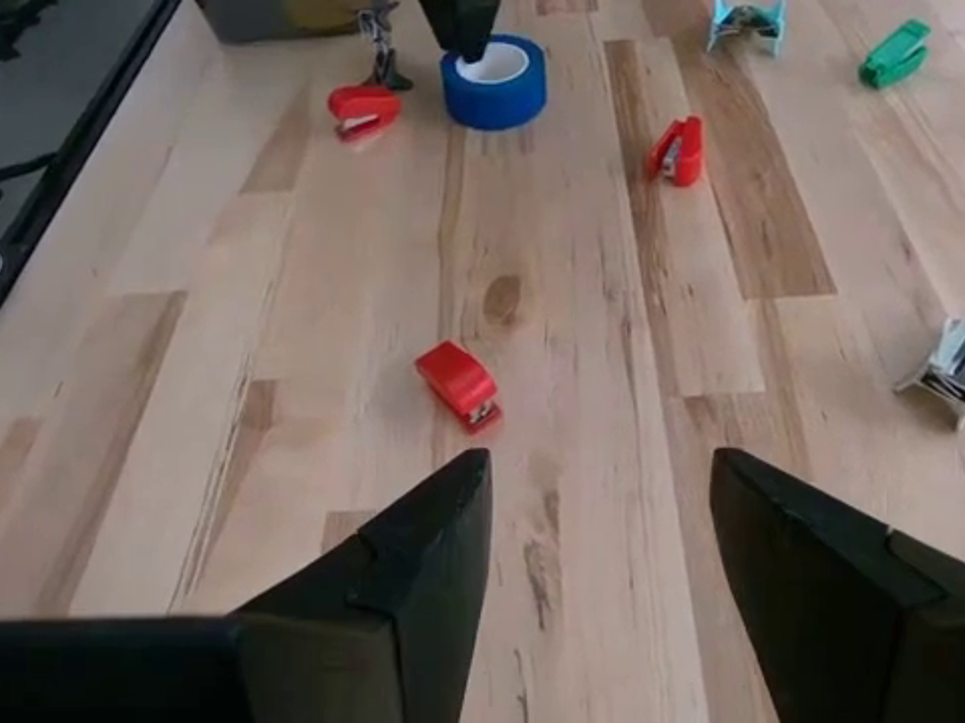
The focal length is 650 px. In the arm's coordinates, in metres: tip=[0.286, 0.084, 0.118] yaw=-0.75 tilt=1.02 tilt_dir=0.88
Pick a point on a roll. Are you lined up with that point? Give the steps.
Roll: pixel (493, 89)
Going straight down, the gripper lands at: (621, 659)
Offset right in the image ≈ -0.052 m
Offset up in the image ≈ 0.295 m
Image right, in the arm's axes = (cos(yaw), sin(yaw)) = (cos(-0.75), sin(-0.75)) = (0.732, -0.682)
Image up, in the arm's axes = (-sin(yaw), cos(yaw)) = (0.682, 0.732)
Move = offset right × image right + offset up × image up = -0.052 × (0.732, -0.682) + 0.295 × (0.682, 0.732) = (0.163, 0.251) m
New position = tip + move = (0.286, 0.084) + (0.163, 0.251) = (0.449, 0.335) m
Distance to move = √(0.163² + 0.251²) = 0.299 m
Lined up (within 0.02 m)? 0.299 ≥ 0.02, so no
